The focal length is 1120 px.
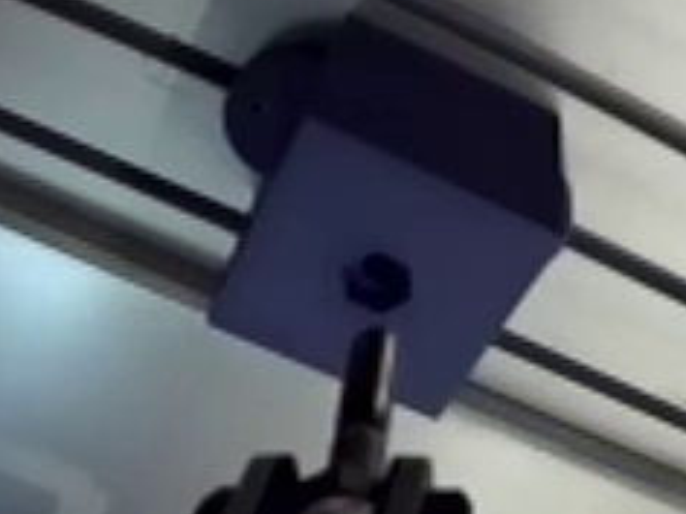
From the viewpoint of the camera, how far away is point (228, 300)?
12.27 inches

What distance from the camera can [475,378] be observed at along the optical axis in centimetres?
40.9

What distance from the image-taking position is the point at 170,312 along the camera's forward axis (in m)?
0.39

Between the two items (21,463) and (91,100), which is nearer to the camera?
(91,100)

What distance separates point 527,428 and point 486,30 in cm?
15.4

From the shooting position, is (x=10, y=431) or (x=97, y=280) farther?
(x=10, y=431)

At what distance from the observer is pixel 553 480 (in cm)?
41.6

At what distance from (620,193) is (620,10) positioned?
0.210 ft

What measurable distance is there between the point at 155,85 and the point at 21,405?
0.488ft

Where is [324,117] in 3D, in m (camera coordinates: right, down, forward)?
(-0.005, -0.035, 0.280)

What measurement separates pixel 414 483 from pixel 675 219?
0.22m

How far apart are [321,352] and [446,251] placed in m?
0.05

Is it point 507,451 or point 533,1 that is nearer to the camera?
point 533,1

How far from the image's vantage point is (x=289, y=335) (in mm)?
317

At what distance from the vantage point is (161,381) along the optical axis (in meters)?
0.41

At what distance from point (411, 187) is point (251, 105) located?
0.08 meters

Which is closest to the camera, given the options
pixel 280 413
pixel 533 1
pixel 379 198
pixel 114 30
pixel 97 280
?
pixel 379 198

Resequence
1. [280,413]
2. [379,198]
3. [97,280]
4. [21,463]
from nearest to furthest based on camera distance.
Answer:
[379,198]
[97,280]
[280,413]
[21,463]

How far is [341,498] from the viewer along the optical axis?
0.17 metres

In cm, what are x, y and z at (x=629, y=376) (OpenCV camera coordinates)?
(10.4, 4.3, 39.5)

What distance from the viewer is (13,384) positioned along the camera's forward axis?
0.42 metres

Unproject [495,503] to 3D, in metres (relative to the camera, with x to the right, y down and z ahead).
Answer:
(0.059, 0.097, 0.428)

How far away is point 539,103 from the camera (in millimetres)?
340
